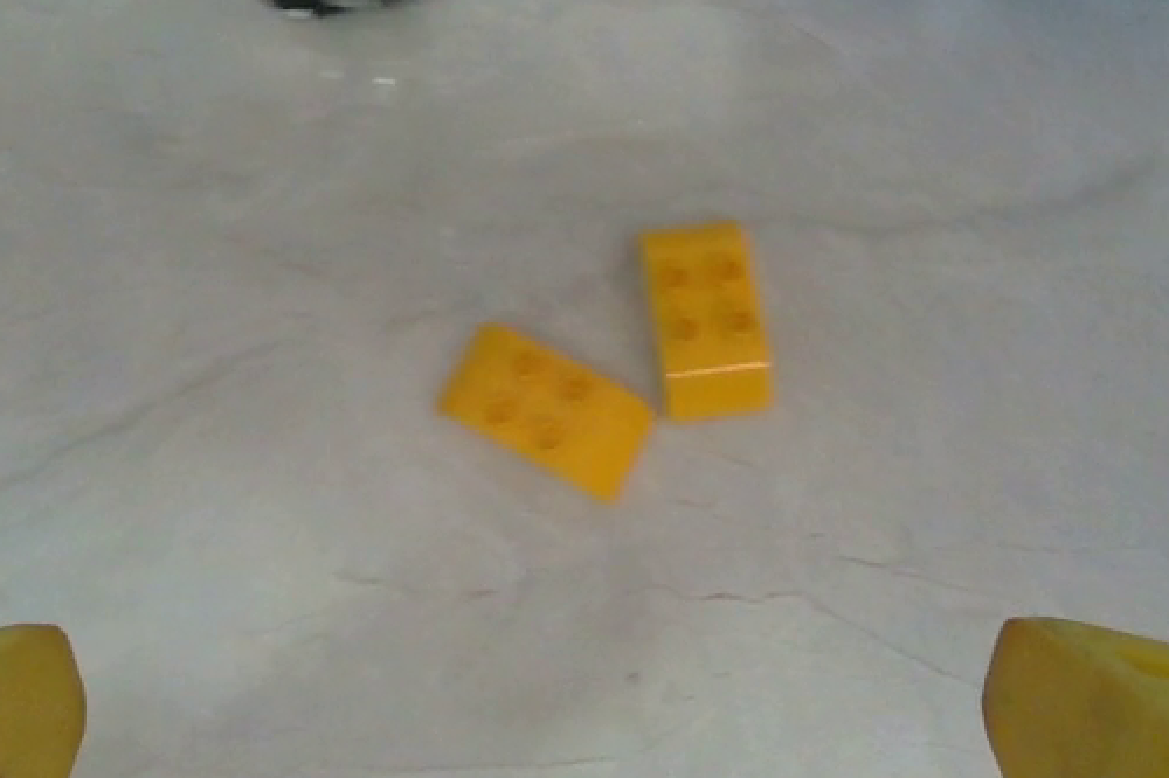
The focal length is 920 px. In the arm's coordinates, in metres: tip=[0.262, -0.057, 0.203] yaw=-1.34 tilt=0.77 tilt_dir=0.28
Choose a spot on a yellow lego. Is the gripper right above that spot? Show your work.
Yellow lego: at (578, 426)
Spot straight below the gripper: (557, 640)
Gap right in the image ≈ 0.008 m
Gap up in the image ≈ 0.060 m
Image right, in the arm's axes = (cos(yaw), sin(yaw)) = (cos(-1.34), sin(-1.34)) = (0.229, -0.973)
Image up, in the arm's axes = (-sin(yaw), cos(yaw)) = (0.973, 0.229)
Move = gap right × image right + gap up × image up = 0.008 × (0.229, -0.973) + 0.060 × (0.973, 0.229) = (0.060, 0.006) m
Target = tip + move = (0.262, -0.057) + (0.060, 0.006) = (0.322, -0.051) m
Distance to move = √(0.060² + 0.006²) = 0.060 m
Lined up (within 0.02 m)? 0.060 ≥ 0.02, so no
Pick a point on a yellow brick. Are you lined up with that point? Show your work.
Yellow brick: at (700, 274)
Spot straight below the gripper: (557, 640)
Gap right in the image ≈ 0.046 m
Gap up in the image ≈ 0.105 m
Image right, in the arm's axes = (cos(yaw), sin(yaw)) = (cos(-1.34), sin(-1.34)) = (0.229, -0.973)
Image up, in the arm's axes = (-sin(yaw), cos(yaw)) = (0.973, 0.229)
Move = gap right × image right + gap up × image up = 0.046 × (0.229, -0.973) + 0.105 × (0.973, 0.229) = (0.113, -0.021) m
Target = tip + move = (0.262, -0.057) + (0.113, -0.021) = (0.375, -0.078) m
Distance to move = √(0.113² + (-0.021)²) = 0.115 m
Lined up (within 0.02 m)? 0.115 ≥ 0.02, so no
